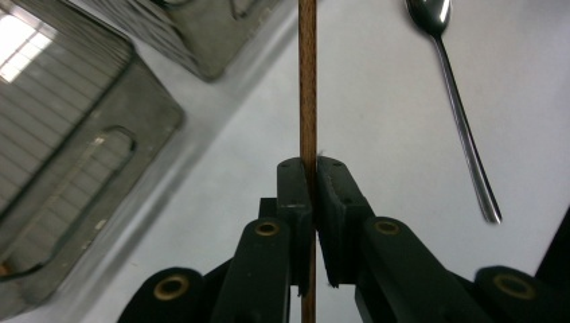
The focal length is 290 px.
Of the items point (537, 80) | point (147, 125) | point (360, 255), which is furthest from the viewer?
point (537, 80)

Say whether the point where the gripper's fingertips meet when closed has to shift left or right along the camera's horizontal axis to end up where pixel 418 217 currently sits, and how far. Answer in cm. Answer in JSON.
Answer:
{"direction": "right", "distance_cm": 7.7}

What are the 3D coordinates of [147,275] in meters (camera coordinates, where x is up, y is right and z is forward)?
(-0.071, -0.086, 0.181)

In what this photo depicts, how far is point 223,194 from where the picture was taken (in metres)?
0.19

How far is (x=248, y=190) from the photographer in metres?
0.19

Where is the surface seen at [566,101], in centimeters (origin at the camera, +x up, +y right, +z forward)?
(4.2, 19.7, 20.3)

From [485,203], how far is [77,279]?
0.26m

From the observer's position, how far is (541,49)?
21.1cm

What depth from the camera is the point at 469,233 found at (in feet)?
0.61

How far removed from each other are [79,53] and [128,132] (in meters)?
0.04

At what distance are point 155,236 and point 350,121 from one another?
14.9cm

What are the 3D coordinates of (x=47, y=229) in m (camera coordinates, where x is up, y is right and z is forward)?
(-0.032, -0.113, 0.138)

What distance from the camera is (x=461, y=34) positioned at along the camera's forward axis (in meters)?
0.21

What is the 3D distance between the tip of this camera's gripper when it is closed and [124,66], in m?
0.10

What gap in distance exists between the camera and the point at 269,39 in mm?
214

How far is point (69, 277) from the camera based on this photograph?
0.587 feet

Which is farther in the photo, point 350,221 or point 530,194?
point 530,194

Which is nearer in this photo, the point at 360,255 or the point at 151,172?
the point at 360,255

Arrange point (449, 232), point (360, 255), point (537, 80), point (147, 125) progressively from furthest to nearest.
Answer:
1. point (537, 80)
2. point (449, 232)
3. point (147, 125)
4. point (360, 255)

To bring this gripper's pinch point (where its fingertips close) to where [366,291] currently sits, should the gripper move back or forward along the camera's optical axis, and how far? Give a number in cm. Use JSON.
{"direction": "back", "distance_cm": 4.6}

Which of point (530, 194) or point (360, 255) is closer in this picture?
point (360, 255)

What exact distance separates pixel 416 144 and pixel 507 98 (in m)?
0.07

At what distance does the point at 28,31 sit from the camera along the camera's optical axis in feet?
0.47

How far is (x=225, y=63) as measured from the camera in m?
0.20

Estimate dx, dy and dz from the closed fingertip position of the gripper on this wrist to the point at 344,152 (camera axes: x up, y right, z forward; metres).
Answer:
(0.014, 0.031, 0.083)

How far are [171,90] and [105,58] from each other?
7.1 cm

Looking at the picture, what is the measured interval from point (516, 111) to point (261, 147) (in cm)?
18.0
